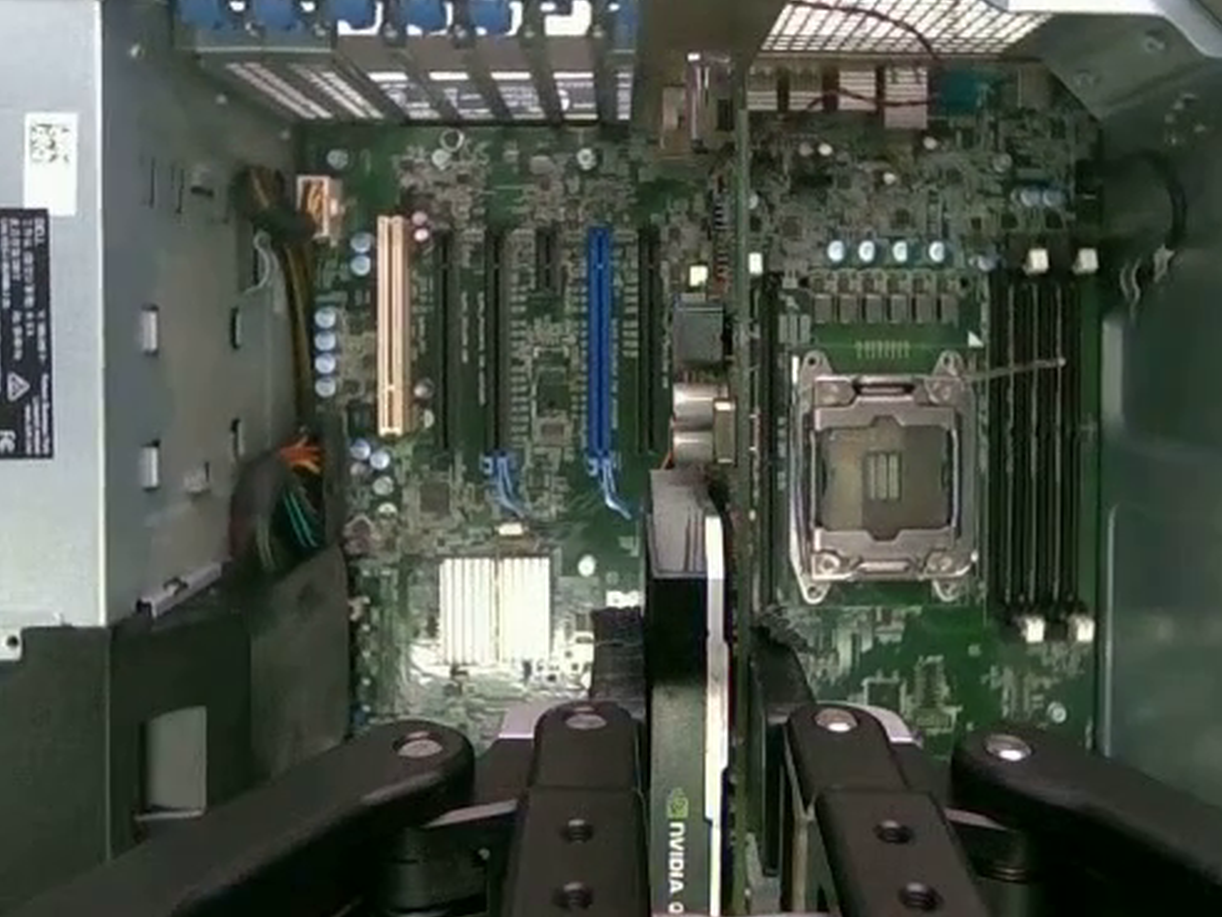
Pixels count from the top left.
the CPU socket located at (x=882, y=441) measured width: 7.7 centimeters.
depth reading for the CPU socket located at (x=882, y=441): 39.8 centimeters.
